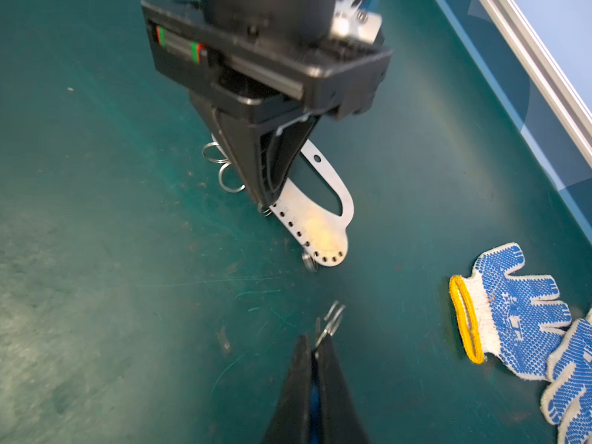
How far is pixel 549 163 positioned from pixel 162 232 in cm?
62.9

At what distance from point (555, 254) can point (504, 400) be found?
25.4 cm

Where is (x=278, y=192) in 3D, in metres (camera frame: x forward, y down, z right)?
(0.173, -0.020, -0.012)

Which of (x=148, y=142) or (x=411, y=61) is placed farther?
(x=411, y=61)

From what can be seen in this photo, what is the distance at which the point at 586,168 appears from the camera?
0.39 meters

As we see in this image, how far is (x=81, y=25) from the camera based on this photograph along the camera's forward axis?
0.19 meters

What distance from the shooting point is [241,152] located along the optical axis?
134mm

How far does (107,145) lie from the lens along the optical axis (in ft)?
0.58

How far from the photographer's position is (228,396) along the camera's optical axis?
0.539ft

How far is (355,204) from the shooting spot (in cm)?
24.2

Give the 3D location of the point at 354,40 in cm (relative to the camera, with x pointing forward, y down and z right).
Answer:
(10.4, -7.6, 2.6)

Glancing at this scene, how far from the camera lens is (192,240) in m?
0.18

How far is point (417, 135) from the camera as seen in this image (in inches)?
12.31

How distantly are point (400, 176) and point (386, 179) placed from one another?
2.4 cm

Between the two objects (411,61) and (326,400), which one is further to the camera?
(411,61)

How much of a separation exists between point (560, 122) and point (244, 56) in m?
0.52
